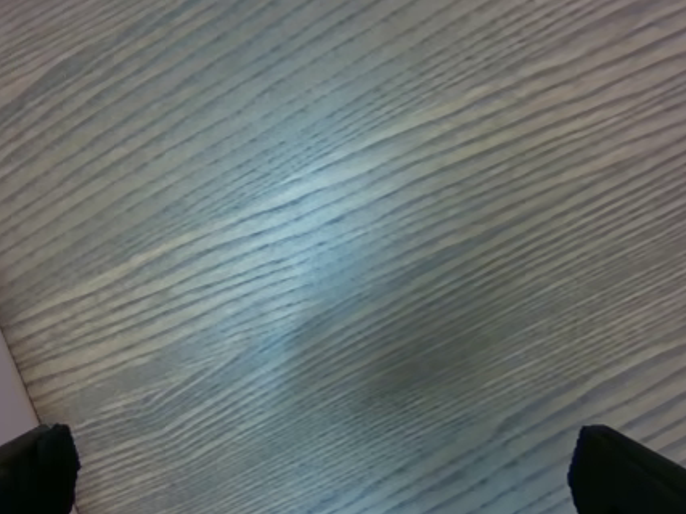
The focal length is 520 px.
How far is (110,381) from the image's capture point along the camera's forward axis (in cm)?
28.4

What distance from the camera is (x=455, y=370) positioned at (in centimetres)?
28.2

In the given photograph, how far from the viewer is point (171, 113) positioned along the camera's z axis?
286 mm

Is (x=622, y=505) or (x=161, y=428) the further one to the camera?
(x=161, y=428)

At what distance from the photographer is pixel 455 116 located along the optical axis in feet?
0.931

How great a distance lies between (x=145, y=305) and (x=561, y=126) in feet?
0.806

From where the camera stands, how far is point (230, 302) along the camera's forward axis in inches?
11.18

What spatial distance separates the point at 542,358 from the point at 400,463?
9.4 cm

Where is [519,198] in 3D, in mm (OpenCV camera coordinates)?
(94, -31, 283)

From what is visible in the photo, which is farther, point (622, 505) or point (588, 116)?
point (588, 116)

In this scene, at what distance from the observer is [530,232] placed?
283 millimetres

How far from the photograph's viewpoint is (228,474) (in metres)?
0.282

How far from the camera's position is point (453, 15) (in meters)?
0.285

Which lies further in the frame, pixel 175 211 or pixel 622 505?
pixel 175 211

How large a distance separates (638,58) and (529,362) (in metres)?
0.171

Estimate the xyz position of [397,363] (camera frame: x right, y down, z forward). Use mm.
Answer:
(29, 58, 282)

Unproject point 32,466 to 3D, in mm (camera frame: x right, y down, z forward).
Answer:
(-50, 34, 80)

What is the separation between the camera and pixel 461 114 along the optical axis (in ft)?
0.932

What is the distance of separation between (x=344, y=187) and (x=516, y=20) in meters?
0.128

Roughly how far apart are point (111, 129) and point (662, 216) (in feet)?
0.992

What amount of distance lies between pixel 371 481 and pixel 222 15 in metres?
0.269
